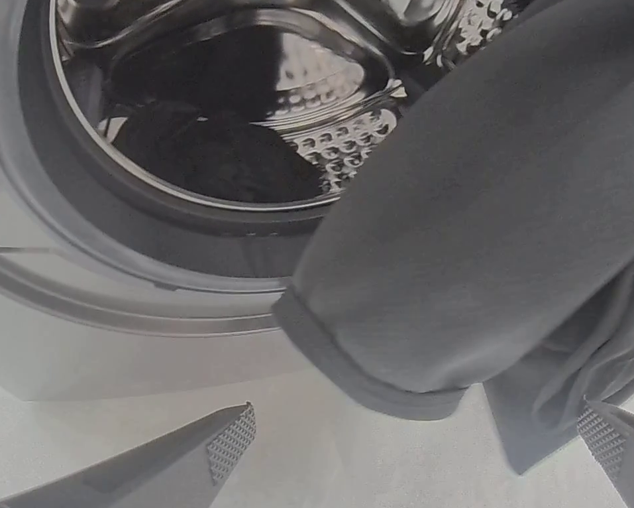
Tell me the distance from the camera to pixel <227, 245>.
[A] 15.2 cm [B] 4.0 cm [C] 7.8 cm [D] 29.5 cm
Answer: [D]
Pixel <260, 46> closer than 20 cm to the lens?
[A] No [B] Yes
Answer: [A]
Range to pixel <233, 389>?
[A] 20.8 cm [B] 48.8 cm [C] 31.8 cm
Answer: [B]
